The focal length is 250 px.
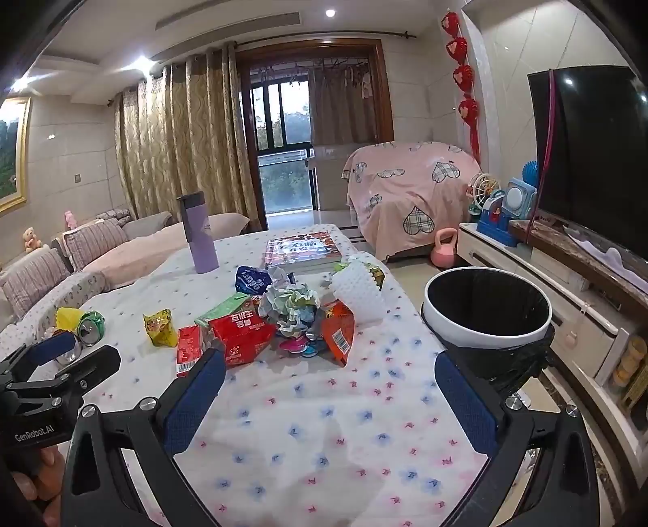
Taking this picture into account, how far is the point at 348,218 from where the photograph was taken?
10.264ft

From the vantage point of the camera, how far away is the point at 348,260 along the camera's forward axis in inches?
20.41

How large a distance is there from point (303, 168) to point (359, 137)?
38.26 inches

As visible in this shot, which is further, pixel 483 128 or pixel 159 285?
pixel 483 128

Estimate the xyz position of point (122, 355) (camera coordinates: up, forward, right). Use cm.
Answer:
(-12.6, 28.8, -33.7)

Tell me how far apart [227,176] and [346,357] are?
7.691ft

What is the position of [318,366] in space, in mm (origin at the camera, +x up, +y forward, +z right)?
(-100, 273, -12)

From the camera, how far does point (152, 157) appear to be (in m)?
1.906

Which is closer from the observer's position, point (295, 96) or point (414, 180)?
point (414, 180)

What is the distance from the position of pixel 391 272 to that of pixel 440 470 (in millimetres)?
1459

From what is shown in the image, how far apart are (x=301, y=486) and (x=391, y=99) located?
270.7 centimetres

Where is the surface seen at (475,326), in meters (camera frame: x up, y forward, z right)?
(-0.091, 0.410, 0.278)

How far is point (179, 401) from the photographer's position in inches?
2.54

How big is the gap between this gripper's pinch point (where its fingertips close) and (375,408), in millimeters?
126

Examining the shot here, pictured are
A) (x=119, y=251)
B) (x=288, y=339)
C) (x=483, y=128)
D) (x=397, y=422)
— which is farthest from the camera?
(x=119, y=251)

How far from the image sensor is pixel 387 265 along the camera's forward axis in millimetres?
1653

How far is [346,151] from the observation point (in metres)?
3.332

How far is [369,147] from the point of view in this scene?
2065mm

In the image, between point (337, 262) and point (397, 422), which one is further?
point (337, 262)

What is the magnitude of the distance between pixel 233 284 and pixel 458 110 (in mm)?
1964

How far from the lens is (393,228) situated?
149.9cm

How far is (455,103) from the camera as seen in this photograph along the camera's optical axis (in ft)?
4.923

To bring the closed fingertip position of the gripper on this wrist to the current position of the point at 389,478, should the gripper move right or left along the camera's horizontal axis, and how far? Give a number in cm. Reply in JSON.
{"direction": "right", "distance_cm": 4.6}

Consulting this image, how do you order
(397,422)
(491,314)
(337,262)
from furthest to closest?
1. (337,262)
2. (491,314)
3. (397,422)

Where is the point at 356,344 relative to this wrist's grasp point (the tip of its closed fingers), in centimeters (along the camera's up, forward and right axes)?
(-4.5, 17.3, 3.2)

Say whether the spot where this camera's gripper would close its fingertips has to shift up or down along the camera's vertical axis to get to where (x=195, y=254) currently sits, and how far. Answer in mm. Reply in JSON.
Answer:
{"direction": "up", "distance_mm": 93}

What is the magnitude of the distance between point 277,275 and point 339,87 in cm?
363.5
